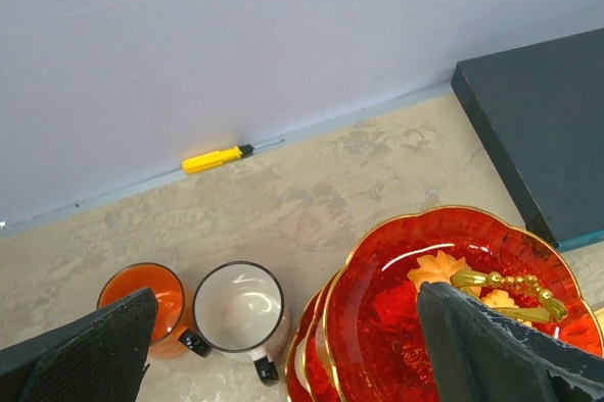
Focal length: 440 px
To get closer to the white mug @ [239, 305], which way should the gripper slide sideways in the camera's view, right or left? left
Would pulling the white mug @ [239, 305] toward the orange mug @ [146, 274] mean dragging it to the right in the image? no
